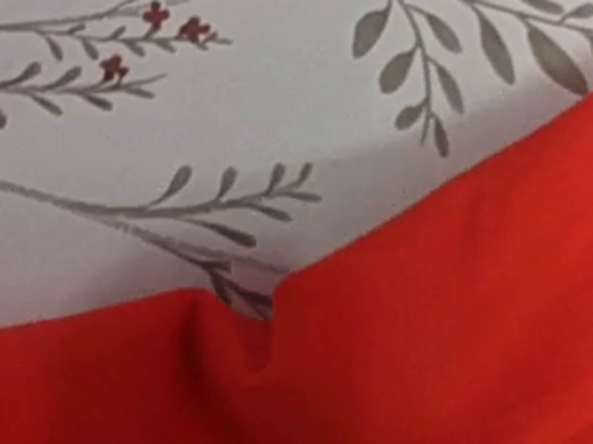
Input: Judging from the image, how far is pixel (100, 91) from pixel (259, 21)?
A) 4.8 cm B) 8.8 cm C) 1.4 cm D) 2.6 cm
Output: D)
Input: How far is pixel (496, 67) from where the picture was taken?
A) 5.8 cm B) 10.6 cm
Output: B)
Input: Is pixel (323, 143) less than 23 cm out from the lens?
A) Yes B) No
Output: A)
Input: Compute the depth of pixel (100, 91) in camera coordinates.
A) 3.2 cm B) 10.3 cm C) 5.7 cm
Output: B)
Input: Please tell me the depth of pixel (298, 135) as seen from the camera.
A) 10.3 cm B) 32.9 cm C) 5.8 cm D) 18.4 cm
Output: A)
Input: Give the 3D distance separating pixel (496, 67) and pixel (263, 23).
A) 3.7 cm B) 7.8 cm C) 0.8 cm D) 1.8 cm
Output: A)
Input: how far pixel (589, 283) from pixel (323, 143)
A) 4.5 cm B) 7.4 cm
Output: A)
